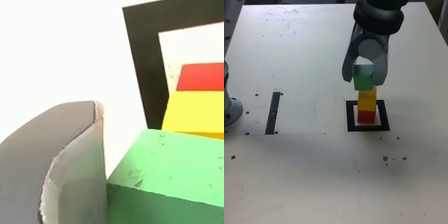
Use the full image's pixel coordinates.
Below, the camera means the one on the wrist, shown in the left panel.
Question: Give me the range from the camera to pixel (7,120). Use cm.
Answer: 29.0 centimeters.

Question: The red cube at (220,77) farther than pixel (196,133) by in cm?
Answer: 4.3 centimeters.

Question: Who is nearer to the camera, the yellow cube at (210,114) or pixel (47,70)?
Answer: The yellow cube at (210,114).

Question: Based on this photo, what's the distance between the red cube at (220,77) and the yellow cube at (210,114) in cm?
Answer: 4.1 centimeters.

Question: Depth reading at pixel (183,109) in cm?
Answer: 18.9 centimeters.

Question: Tell me how far it is between pixel (37,102) and pixel (15,86). Use cm.
Answer: 1.8 centimeters.

Question: Does pixel (15,86) lie beyond 11 centimeters of the camera? (Y/N)
Answer: Y.

Question: Pixel (87,46) — depth in cm?
Answer: 25.1 centimeters.

